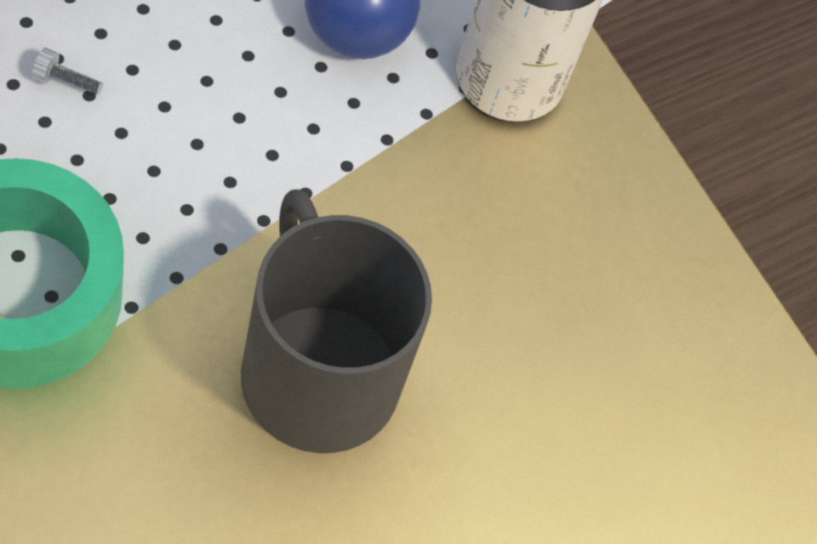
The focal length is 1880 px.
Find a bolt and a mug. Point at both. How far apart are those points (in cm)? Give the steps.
Bolt: pixel (52, 68), depth ≈ 105.6 cm
Mug: pixel (332, 320), depth ≈ 102.1 cm
Offset across the image ≈ 21.2 cm
Depth offset = 105.6 - 102.1 = 3.5 cm
Total distance = sqrt(offset across the image^2 + depth offset^2) = sqrt(21.2^2 + 3.5^2) = 21.5 cm
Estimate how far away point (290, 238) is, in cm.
93.0
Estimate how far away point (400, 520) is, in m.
0.979
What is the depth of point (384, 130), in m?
1.085
